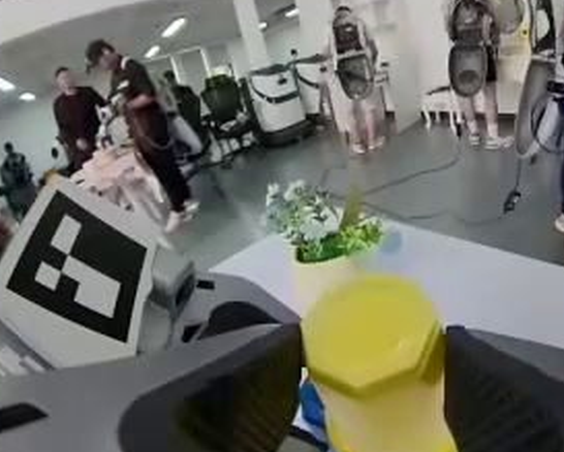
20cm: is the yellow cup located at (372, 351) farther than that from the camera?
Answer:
no
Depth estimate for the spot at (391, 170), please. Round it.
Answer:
about 267cm
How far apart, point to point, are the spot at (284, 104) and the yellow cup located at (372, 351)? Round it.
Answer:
about 440cm
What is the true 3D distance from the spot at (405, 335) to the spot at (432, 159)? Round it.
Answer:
about 287cm
